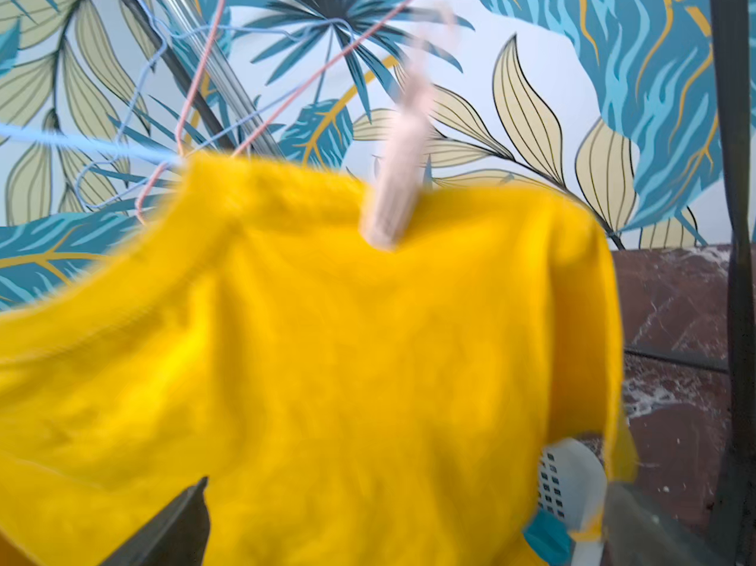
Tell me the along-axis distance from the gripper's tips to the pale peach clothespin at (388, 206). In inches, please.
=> 3 inches.
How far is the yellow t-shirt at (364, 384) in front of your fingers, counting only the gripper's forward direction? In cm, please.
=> 8 centimeters.
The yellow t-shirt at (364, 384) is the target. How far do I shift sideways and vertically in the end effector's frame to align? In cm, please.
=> 2 centimeters to the left; 4 centimeters down.
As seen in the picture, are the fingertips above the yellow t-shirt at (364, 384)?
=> No.
